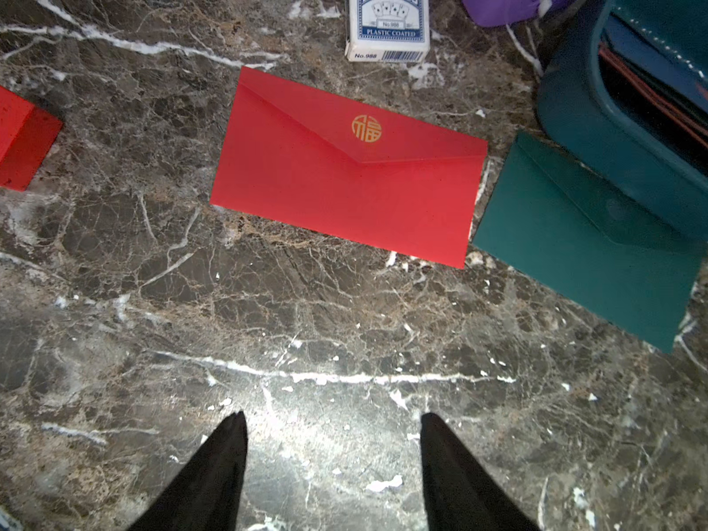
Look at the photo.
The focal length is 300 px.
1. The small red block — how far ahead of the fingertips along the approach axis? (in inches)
6 inches
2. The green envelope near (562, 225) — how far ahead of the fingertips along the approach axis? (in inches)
8 inches
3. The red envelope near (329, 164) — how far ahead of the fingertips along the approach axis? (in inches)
8 inches
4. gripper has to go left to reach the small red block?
yes
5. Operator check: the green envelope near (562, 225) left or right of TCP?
right
